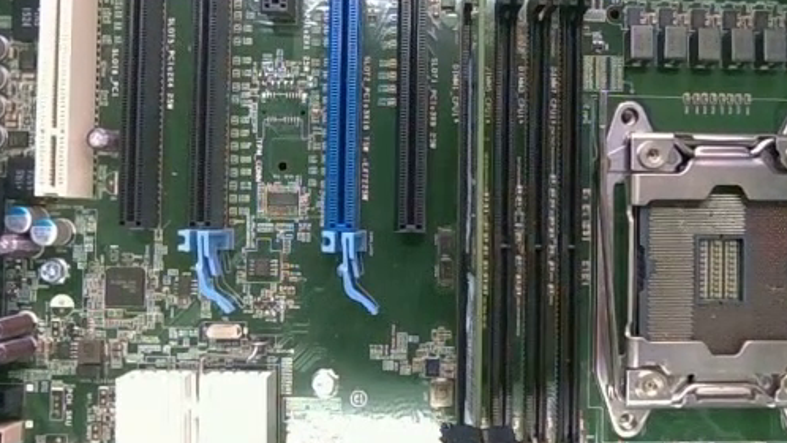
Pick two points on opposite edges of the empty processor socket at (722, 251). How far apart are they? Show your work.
True size ≈ 8.2 cm
Endpoints: (722, 135), (722, 405)
Apparent size = 405 - 135 = 270 px
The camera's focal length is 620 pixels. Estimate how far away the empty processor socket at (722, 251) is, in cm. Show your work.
Distance = focal length · true size / apparent size = 620 · 8.2 / 270 = 18.8 cm
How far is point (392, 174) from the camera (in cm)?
19.1
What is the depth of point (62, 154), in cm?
17.6
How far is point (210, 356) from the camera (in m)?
0.19
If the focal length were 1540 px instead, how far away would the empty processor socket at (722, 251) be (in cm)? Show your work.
Distance = focal length · true size / apparent size = 1540 · 8.2 / 270 = 46.8 cm
